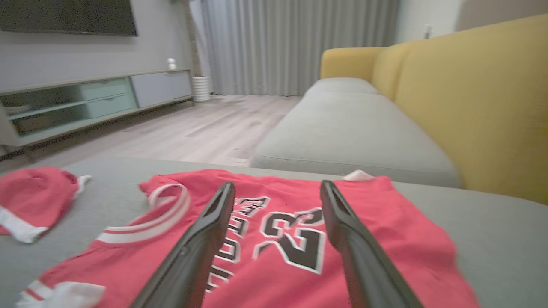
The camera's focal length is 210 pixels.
(1) Pixel <247, 87> — depth, in centimeters? Answer in JSON.
Solution: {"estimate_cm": 370.0}
(2) depth of pixel <188, 197>
Give it in centimeters. Answer in JSON.
Solution: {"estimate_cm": 27.9}
(3) Tell me how far into the scene pixel <55, 229> sits, measured from the camera. Give it in centimeters. Answer in JSON.
Solution: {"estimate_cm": 28.0}
(4) Compared with pixel <127, 147>, is pixel <286, 297> farther from the camera? Answer in JSON.
Solution: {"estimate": false}
